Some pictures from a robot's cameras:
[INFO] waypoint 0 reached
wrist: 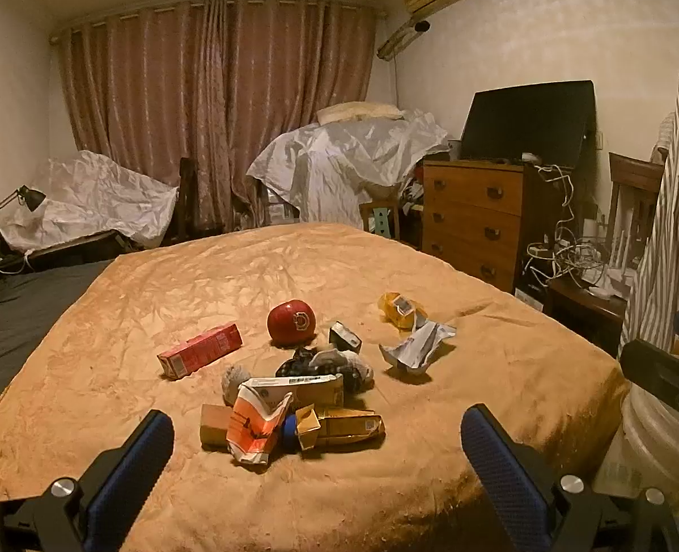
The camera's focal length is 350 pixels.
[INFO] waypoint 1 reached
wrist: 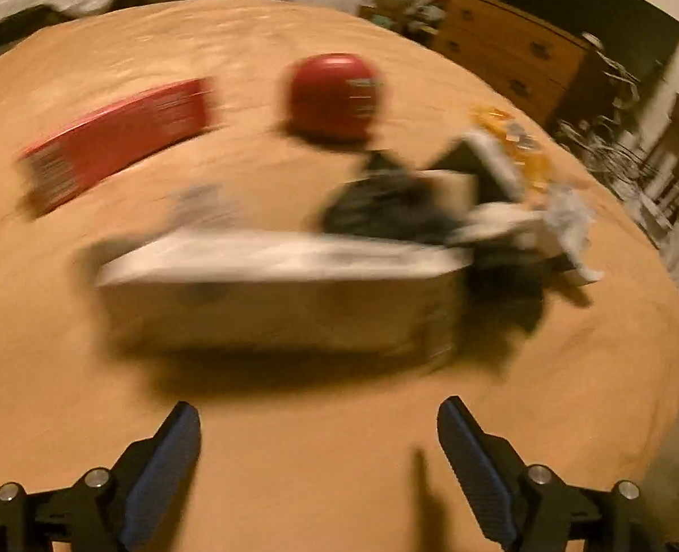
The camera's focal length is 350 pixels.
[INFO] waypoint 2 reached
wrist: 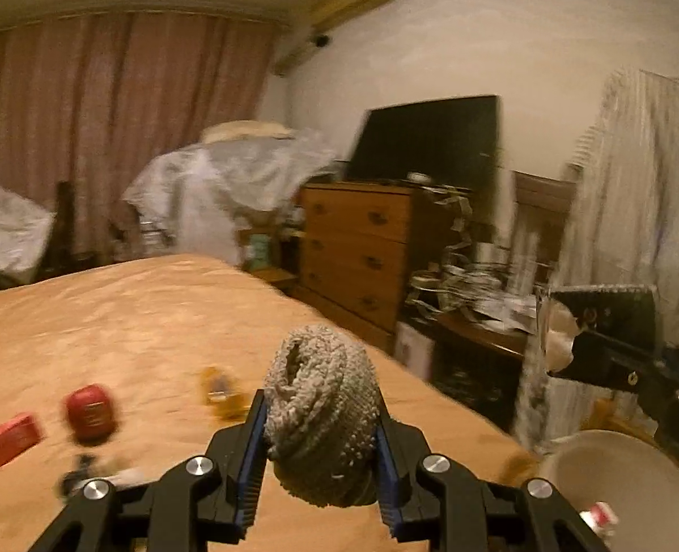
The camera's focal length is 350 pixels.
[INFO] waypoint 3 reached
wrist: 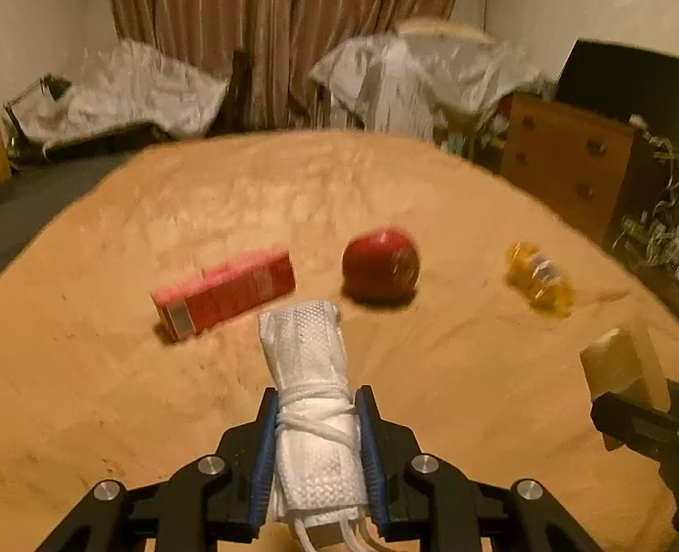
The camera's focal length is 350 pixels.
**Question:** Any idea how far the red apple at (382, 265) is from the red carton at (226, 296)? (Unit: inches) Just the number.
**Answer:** 5.5

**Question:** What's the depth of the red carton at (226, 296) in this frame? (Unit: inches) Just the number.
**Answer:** 11.5

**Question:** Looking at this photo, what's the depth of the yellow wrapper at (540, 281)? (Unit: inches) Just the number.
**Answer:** 13.2

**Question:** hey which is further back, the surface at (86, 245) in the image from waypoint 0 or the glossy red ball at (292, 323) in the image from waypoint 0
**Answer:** surface at (86, 245) in the image from waypoint 0

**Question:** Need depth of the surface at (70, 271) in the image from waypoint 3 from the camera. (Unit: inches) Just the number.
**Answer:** 14.8

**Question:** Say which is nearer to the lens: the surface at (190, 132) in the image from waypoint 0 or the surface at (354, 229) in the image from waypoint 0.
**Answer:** surface at (354, 229) in the image from waypoint 0

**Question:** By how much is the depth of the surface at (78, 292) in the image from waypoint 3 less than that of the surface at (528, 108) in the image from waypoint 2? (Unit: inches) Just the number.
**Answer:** 34.1

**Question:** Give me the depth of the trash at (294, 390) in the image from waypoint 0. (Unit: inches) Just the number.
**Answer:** 14.4

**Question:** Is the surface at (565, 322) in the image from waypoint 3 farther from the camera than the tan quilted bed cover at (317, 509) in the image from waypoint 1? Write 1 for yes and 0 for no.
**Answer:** 1

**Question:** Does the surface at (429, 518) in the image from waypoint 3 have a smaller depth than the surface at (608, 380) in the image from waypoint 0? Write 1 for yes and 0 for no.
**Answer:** 1

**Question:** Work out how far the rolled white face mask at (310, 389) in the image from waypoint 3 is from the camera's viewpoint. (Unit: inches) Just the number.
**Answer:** 3.7

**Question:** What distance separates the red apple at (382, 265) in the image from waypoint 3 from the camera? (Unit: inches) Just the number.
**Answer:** 12.2

